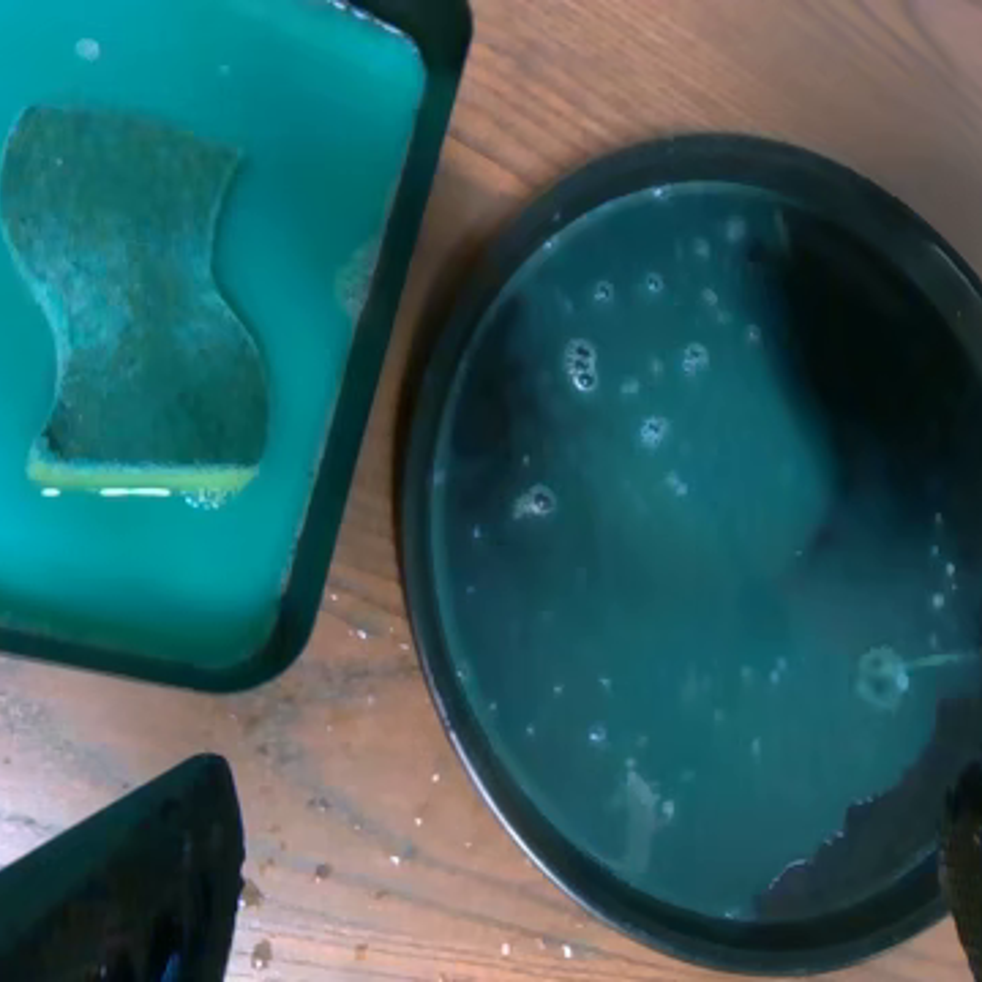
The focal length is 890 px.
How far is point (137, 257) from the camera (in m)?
0.274
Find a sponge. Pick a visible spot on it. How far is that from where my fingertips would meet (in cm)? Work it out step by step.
Where the fingertips would meet: pixel (584, 806), depth ≈ 9.5 cm
Sponge: pixel (110, 178), depth ≈ 27.4 cm
Forward = object depth - fingertip depth = 27.4 - 9.5 = 17.9 cm
Right of the fingertips ≈ -15.0 cm
Down from the fingertips ≈ -13.2 cm
Straight-line distance = √(forward² + right² + down²) = √(17.9² + (-15.0)² + (-13.2)²) = 26.8 cm
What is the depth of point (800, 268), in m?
0.424
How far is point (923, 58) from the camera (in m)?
0.501
